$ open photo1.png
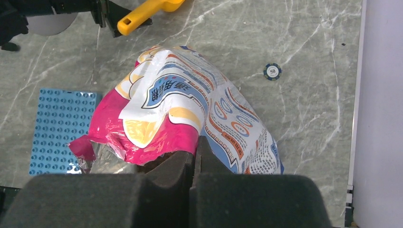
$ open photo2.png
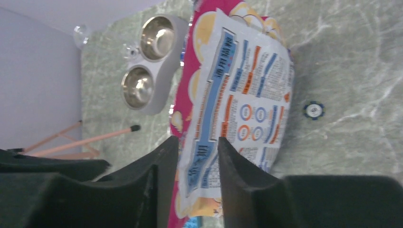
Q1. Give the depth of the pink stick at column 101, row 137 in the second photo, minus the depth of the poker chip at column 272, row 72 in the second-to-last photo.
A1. 16 cm.

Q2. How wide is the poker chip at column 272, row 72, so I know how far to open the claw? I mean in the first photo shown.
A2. Around 4 cm.

